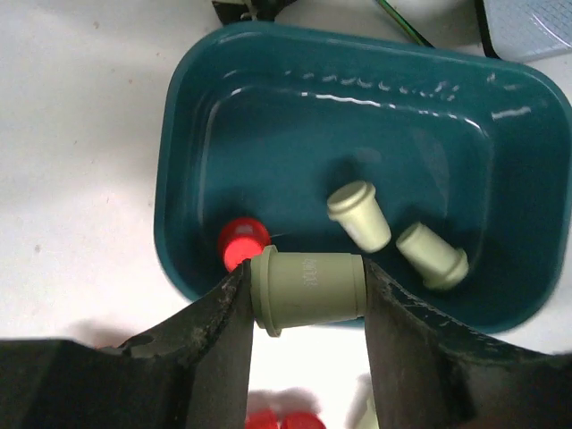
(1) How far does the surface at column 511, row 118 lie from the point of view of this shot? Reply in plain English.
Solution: 23.9 centimeters from the camera.
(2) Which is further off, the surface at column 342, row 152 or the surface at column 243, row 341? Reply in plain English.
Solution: The surface at column 342, row 152 is the more distant one.
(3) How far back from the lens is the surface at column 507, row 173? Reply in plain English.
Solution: About 25.5 centimeters.
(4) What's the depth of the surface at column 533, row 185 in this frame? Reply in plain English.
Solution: I'd estimate 23.3 centimeters.
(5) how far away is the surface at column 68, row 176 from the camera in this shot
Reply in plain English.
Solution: Close to 24.3 centimeters.
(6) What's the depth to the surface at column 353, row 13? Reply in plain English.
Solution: Close to 25.6 centimeters.
